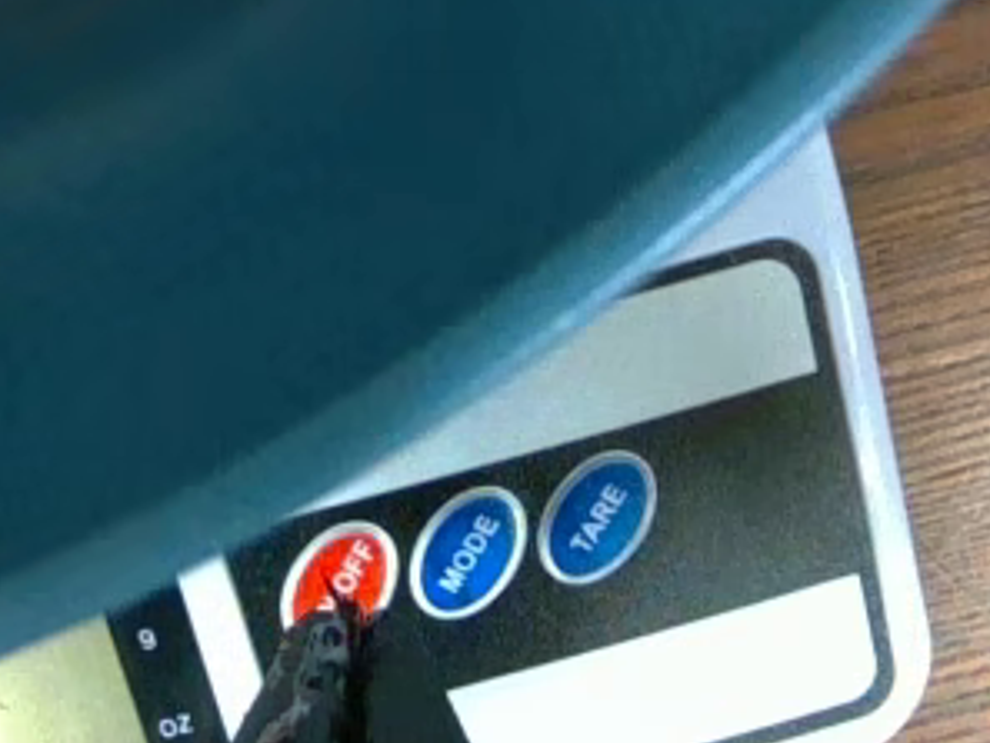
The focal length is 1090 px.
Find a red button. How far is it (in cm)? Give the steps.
Pixel: (348, 558)
Opposite edges: (288, 578), (393, 561)
Apparent span = sqrt((393 - 288)^2 + (578 - 561)^2) = 106 px
True span: about 1.2 cm
Distance = focal length * true span / apparent span = 1090 * 1.2 / 106 = 12.3 cm
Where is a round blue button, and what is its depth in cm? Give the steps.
Pixel: (598, 514)
Opposite edges: (557, 579), (638, 457)
Apparent span = sqrt((638 - 557)^2 + (579 - 457)^2) = 146 px
True span: about 1.6 cm
Distance = focal length * true span / apparent span = 1090 * 1.6 / 146 = 11.9 cm
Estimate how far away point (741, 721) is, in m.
0.12
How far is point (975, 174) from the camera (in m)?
0.14
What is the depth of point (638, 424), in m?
0.12
